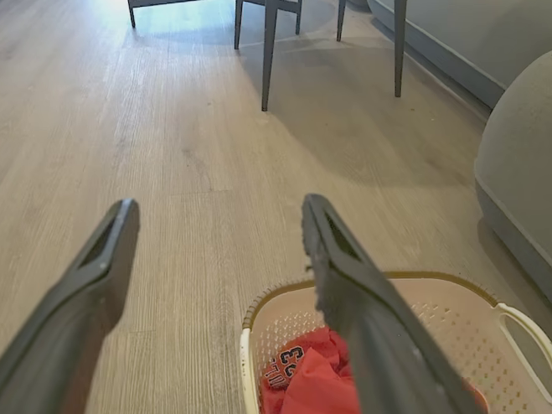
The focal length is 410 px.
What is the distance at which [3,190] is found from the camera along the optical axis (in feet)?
2.798

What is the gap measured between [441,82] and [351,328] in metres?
1.312

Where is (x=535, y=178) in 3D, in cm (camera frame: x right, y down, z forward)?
(35.5, -4.1, 59.4)

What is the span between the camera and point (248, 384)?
0.409m

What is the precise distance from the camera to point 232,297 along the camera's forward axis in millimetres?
679

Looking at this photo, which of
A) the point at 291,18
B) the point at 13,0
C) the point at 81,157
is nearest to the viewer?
the point at 81,157

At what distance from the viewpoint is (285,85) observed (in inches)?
48.25

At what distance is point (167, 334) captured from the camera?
62.3 cm

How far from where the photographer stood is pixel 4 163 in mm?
923

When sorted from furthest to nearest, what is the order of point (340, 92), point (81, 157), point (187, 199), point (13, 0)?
point (13, 0) → point (340, 92) → point (81, 157) → point (187, 199)

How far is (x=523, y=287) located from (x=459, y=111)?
0.565 metres

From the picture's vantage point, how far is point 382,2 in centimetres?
149.2

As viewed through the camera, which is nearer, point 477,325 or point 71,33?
point 477,325

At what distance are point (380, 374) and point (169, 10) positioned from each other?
6.502ft

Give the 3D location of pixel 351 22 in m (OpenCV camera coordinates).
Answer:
(0.311, -0.763, 1.641)

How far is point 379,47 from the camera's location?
56.67 inches

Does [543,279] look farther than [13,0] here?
No

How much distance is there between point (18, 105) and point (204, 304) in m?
0.923

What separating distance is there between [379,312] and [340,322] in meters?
0.013

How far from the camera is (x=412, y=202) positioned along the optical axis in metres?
0.854

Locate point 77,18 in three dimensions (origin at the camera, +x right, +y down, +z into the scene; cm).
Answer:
(-90.3, -85.9, 168.5)

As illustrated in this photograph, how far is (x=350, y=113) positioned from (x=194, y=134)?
1.387ft

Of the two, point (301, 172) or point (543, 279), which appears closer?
point (543, 279)
